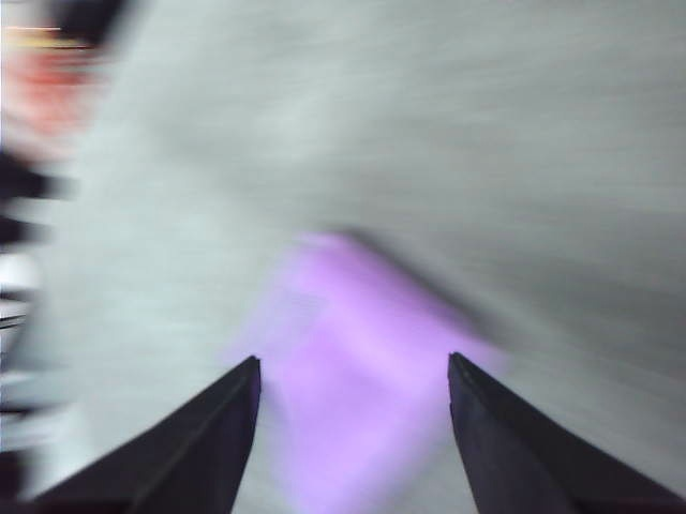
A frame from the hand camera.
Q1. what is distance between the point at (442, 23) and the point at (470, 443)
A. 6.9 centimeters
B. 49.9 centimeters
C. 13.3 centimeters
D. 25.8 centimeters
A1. D

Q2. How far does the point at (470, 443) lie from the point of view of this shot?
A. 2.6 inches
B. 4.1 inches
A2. B

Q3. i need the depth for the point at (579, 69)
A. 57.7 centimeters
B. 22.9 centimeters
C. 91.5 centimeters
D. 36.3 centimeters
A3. B

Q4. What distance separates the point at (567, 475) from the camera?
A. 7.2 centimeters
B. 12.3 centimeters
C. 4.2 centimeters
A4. A

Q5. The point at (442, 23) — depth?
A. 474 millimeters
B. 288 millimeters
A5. B

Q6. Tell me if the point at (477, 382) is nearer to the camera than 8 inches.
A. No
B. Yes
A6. B

